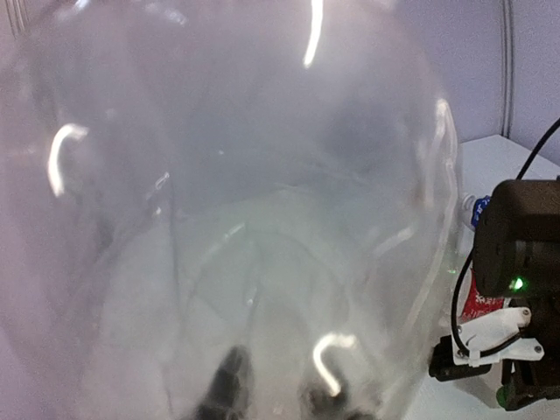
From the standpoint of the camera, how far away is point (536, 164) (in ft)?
1.835

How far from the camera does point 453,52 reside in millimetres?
603

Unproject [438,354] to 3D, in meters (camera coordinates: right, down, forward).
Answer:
(0.129, 0.119, 0.194)

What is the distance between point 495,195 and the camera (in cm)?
14.1

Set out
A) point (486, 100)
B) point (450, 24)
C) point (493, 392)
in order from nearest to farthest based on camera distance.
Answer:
point (493, 392) < point (450, 24) < point (486, 100)

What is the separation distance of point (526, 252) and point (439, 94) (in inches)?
26.57

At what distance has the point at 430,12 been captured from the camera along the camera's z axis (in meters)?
0.546

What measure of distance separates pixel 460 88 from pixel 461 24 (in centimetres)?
17.6

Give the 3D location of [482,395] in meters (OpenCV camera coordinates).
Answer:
(0.224, 0.208, 0.226)

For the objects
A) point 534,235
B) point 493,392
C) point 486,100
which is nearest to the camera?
point 534,235

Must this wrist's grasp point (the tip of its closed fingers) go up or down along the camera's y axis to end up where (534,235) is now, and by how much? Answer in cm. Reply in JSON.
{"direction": "up", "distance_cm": 3.7}

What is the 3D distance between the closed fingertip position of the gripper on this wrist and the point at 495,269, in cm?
12.8

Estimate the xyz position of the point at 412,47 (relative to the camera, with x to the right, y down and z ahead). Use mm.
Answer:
(317, -372, 586)

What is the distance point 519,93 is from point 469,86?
0.657ft

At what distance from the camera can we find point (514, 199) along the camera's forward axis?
0.124 m

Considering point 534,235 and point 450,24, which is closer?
point 534,235

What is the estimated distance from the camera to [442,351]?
0.195 meters

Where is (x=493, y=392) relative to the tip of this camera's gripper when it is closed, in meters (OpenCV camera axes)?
(0.239, 0.154, 0.131)

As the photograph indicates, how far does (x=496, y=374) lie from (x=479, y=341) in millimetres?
148

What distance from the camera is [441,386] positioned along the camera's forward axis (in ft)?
0.835

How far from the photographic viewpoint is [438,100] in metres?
0.642

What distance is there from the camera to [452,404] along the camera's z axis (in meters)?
0.232

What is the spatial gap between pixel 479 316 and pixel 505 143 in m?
0.659

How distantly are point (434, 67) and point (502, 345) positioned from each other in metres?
0.677

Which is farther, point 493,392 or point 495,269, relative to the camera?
point 493,392
